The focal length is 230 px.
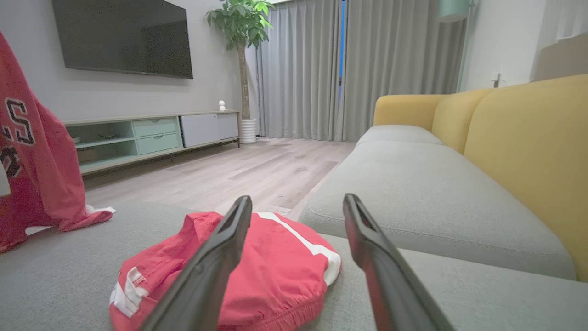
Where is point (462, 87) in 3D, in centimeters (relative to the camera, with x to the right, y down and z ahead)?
(193.7, -111.8, 255.2)

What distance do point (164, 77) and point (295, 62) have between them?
1.961m

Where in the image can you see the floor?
(257, 169)

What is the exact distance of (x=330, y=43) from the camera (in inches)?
127.29

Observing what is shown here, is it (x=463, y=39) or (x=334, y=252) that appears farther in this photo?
(x=463, y=39)

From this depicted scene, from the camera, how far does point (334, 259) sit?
26.2cm

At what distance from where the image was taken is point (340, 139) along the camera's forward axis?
358.0 cm

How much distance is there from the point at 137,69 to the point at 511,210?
8.740 feet

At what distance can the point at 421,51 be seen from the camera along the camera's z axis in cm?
285.0

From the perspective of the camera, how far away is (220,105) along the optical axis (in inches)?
115.97

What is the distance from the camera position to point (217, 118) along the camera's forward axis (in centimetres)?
261.6

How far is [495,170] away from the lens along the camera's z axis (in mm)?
825

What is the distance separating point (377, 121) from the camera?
255.1cm

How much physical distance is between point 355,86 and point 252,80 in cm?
167.7

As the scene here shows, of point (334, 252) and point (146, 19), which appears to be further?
point (146, 19)

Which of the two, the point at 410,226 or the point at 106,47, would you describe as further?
the point at 106,47

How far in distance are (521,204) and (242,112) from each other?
3282 millimetres

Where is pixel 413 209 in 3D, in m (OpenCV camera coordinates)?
(0.267, 0.058, 0.505)
